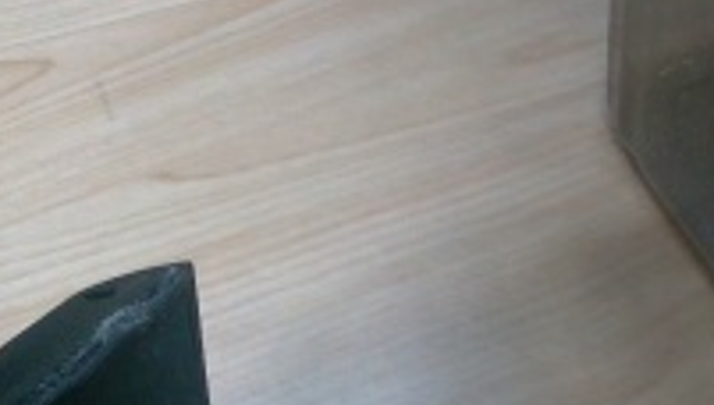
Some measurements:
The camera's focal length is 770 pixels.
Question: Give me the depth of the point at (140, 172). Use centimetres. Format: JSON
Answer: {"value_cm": 19.5}

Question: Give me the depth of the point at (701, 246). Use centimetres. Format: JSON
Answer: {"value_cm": 15.5}

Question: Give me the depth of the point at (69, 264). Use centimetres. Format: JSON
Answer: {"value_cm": 18.2}

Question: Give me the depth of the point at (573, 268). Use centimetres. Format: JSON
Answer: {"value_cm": 16.2}

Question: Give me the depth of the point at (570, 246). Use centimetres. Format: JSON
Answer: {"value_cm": 16.5}

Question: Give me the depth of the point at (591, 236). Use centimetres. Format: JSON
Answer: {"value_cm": 16.6}

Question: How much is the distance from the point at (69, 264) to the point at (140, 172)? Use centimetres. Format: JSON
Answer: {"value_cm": 2.7}

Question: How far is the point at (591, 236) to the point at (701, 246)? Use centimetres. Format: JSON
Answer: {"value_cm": 2.4}

